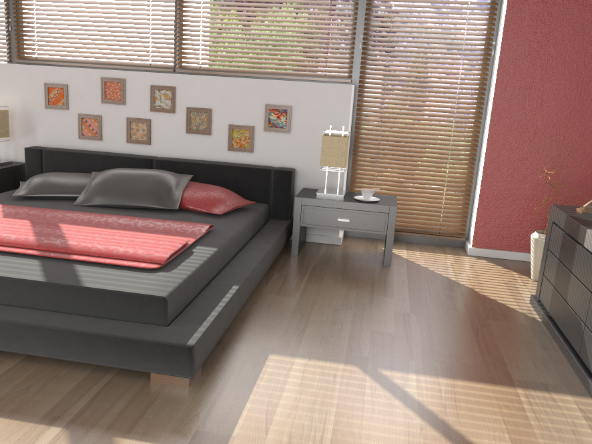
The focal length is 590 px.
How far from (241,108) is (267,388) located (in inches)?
104

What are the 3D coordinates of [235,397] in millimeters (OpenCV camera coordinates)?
(-233, 672, 2247)

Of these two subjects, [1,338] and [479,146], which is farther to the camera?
[479,146]

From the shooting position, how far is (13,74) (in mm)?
4705

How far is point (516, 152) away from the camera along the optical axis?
4337 millimetres

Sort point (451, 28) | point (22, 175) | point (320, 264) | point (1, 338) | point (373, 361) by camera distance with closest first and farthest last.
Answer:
point (1, 338) < point (373, 361) < point (320, 264) < point (451, 28) < point (22, 175)

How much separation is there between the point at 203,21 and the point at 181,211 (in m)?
1.68

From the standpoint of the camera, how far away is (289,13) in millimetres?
4606

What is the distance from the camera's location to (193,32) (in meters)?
4.75

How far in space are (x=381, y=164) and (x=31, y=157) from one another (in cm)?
276

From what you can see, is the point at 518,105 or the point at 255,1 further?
the point at 255,1

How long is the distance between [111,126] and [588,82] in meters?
3.52

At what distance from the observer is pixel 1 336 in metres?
2.34

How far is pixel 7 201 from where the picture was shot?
3864mm

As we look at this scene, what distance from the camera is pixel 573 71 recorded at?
4.17 metres

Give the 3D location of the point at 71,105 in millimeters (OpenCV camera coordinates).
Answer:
(-1791, -924, 4683)

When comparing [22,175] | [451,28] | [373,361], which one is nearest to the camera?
[373,361]

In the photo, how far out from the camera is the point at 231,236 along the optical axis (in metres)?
3.39

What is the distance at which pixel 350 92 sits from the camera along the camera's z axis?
14.2 ft

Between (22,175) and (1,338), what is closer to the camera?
(1,338)

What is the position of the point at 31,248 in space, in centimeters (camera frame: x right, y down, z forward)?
(-127, 12, 280)

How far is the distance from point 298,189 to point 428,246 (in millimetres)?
1142

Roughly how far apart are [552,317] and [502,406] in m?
1.00
